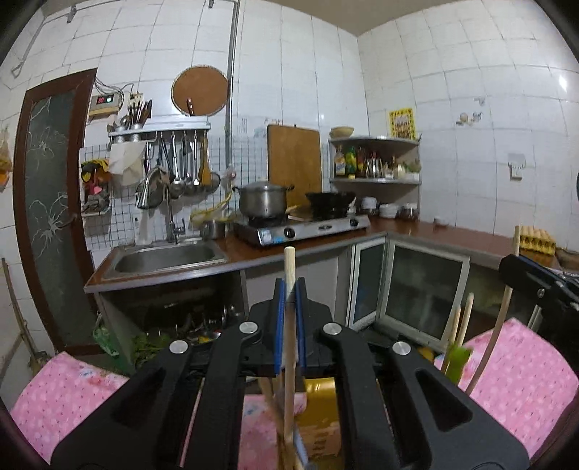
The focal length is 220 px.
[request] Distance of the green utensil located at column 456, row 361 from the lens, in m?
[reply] It's roughly 0.112 metres from the lens.
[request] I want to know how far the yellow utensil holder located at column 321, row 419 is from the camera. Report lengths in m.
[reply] It's about 0.122 metres away.
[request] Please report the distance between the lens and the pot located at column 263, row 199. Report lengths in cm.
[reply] 105.6 centimetres.
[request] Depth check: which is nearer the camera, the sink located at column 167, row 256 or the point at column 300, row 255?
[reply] the sink located at column 167, row 256
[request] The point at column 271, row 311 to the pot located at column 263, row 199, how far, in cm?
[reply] Estimated: 98.7 centimetres.
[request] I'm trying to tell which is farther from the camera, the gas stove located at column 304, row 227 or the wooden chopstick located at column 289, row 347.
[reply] Looks like the gas stove.
